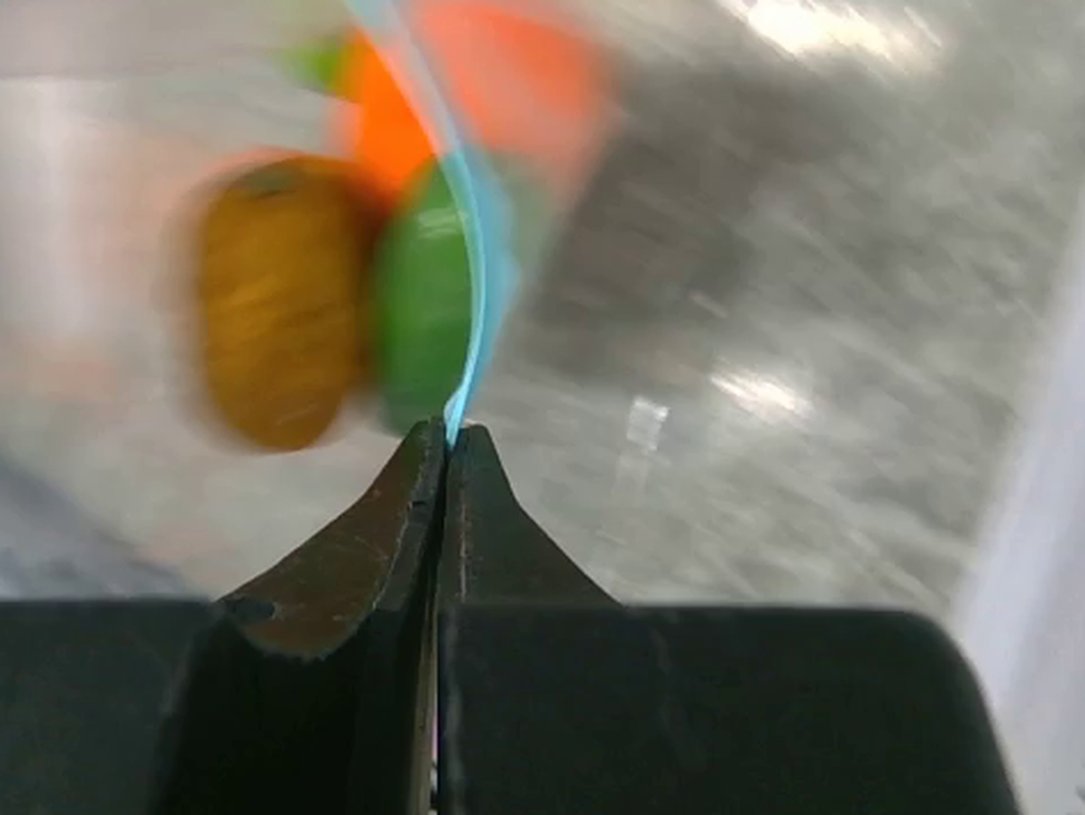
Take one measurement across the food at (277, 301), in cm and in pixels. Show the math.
Real span ≈ 3.7 cm
Opposite edges: (195, 301), (362, 301)
Span in pixels = 362 - 195 = 167 px
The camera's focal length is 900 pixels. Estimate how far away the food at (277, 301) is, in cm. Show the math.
Distance = focal length × real span / span in pixels = 900 × 3.7 / 167 = 19.9 cm
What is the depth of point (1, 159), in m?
0.524
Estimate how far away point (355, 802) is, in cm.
6.1
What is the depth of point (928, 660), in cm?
3.2
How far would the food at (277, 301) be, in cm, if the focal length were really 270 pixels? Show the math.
Distance = focal length × real span / span in pixels = 270 × 3.7 / 167 = 6.0 cm
